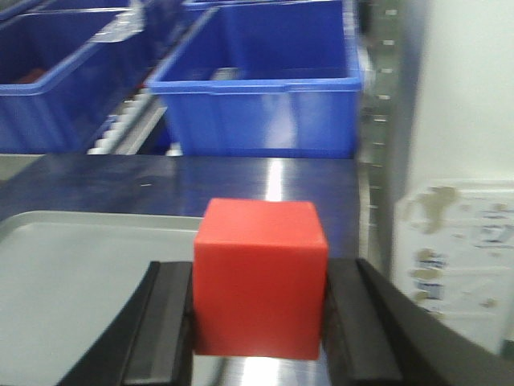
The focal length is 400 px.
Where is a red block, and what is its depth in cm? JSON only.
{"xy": [261, 251], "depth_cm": 9.6}
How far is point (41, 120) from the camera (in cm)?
74.0
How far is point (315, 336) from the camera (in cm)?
10.4
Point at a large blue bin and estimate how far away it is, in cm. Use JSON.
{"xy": [286, 102], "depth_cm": 62.1}
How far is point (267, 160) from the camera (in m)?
0.668
